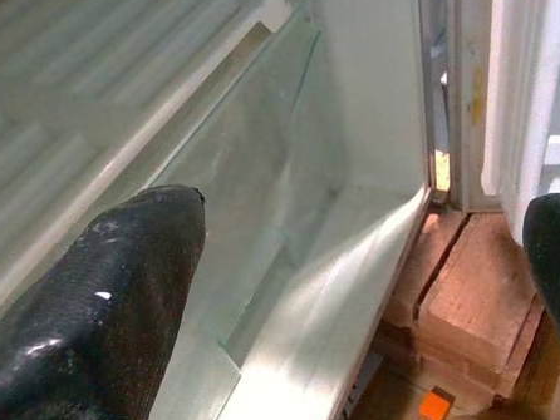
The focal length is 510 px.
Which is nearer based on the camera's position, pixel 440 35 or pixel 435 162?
pixel 440 35

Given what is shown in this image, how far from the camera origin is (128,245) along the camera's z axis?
72 mm

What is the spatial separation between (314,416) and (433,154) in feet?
0.840

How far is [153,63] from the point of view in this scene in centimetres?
31.5

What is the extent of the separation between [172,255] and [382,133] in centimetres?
41.1

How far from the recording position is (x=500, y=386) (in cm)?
52.4

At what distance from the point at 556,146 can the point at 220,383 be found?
303mm

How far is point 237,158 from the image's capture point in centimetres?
35.9

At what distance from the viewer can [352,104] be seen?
45.6cm

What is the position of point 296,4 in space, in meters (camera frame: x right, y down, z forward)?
(0.012, -0.149, 0.358)

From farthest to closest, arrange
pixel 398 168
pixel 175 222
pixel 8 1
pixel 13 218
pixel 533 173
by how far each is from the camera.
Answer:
pixel 398 168
pixel 8 1
pixel 533 173
pixel 13 218
pixel 175 222

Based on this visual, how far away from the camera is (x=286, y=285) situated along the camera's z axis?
47.0 centimetres

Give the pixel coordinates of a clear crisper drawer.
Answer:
(268, 171)

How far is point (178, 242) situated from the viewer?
0.087 meters

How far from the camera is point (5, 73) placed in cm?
33.7

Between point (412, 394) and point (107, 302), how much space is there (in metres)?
0.628

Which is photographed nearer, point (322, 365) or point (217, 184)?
point (217, 184)

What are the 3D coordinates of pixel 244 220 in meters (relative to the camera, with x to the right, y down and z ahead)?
(-0.027, 0.008, 0.392)

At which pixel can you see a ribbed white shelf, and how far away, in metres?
(92, 70), 0.319 metres
